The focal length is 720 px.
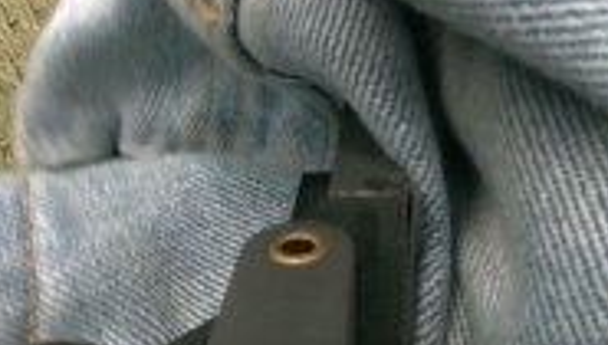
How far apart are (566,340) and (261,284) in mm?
31

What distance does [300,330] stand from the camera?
0.208 ft

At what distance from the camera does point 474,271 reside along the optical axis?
8.4cm

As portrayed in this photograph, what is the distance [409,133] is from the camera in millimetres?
83

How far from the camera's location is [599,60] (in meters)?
0.06

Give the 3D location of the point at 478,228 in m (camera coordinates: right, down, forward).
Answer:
(0.021, 0.007, 0.083)

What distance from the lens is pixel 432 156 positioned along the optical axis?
8.4 centimetres

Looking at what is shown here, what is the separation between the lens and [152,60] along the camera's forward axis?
0.13m

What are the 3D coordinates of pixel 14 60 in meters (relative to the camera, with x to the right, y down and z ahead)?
(-0.127, -0.051, 0.333)

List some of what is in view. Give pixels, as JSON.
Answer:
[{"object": "denim", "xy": [484, 21]}]

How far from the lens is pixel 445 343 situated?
0.09 meters

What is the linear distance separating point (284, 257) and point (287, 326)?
11 mm

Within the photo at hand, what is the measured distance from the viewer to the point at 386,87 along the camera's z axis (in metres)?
0.08
